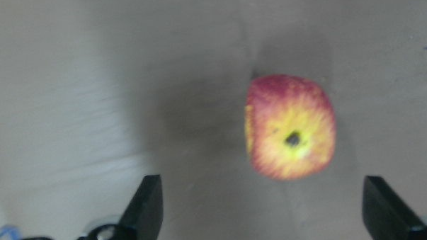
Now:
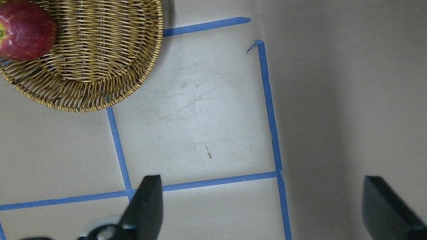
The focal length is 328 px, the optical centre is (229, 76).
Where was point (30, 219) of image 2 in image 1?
out of view
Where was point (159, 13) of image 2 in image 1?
out of view
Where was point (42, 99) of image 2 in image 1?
out of view
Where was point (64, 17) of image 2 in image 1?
out of view
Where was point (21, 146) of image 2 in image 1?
out of view
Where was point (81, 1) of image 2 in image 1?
out of view
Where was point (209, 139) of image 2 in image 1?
out of view
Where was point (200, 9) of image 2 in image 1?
out of view
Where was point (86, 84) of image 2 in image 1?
out of view
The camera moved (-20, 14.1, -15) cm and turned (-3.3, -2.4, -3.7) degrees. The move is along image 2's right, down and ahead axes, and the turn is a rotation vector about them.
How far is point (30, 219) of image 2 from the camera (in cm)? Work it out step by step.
Same point in image 1: out of view, so can't triangulate
Estimated depth ≈ 52.7 cm
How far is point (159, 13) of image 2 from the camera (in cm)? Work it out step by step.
Same point in image 1: out of view, so can't triangulate
Estimated depth ≈ 42.6 cm
